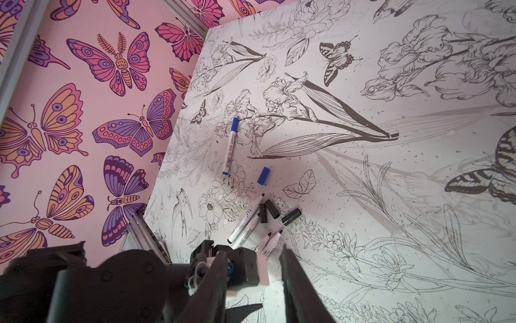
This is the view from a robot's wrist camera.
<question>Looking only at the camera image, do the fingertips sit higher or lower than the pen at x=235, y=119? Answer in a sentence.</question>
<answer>In the camera image, the fingertips appear lower than the pen at x=235, y=119.</answer>
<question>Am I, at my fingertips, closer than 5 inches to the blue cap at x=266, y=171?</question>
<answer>nope</answer>
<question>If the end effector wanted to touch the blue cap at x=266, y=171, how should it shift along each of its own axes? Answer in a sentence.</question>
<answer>In the tool frame, the offset from the fingertips to the blue cap at x=266, y=171 is 3.0 centimeters to the right, 10.3 centimeters down and 25.7 centimeters forward.</answer>
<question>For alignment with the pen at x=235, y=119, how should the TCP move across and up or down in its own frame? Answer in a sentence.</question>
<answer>To center the pen at x=235, y=119 on the tool axis, the gripper moves 3.9 centimeters to the left and 4.0 centimeters down.</answer>
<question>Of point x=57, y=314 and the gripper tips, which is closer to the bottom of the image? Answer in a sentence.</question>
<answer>Point x=57, y=314 is closer to the bottom edge than the gripper tips.</answer>
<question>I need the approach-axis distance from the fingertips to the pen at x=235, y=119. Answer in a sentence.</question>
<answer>For the fingertips to be even with the pen at x=235, y=119, the arm must advance 39.2 centimeters.</answer>
